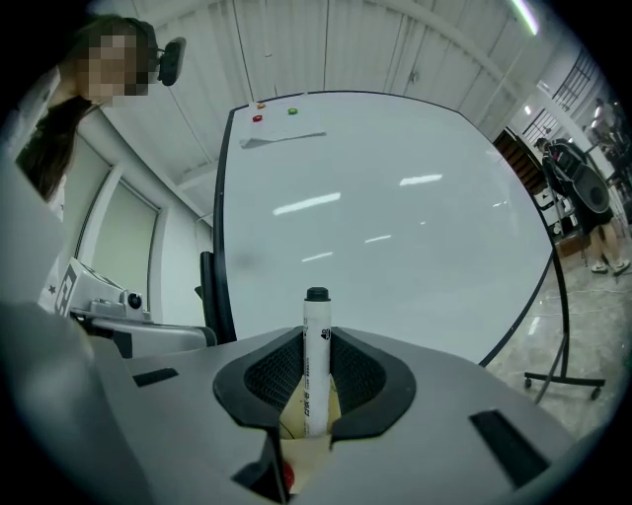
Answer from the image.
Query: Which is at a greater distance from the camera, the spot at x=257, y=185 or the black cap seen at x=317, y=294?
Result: the spot at x=257, y=185
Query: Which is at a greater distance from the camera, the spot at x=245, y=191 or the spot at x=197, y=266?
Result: the spot at x=197, y=266
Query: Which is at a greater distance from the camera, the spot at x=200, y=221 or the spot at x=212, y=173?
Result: the spot at x=200, y=221
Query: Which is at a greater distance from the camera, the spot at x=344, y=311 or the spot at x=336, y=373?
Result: the spot at x=344, y=311
